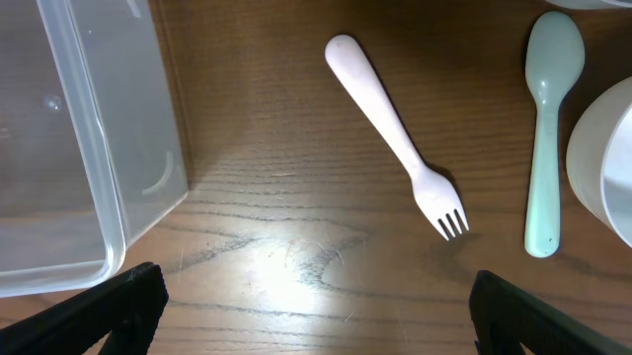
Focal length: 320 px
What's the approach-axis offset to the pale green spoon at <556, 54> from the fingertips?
13 centimetres

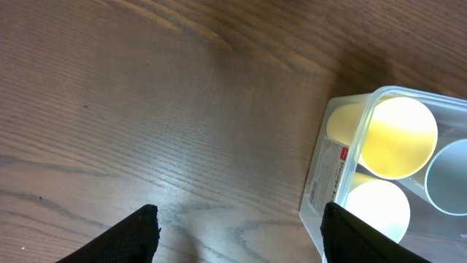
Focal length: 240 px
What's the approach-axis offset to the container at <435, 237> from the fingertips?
17 centimetres

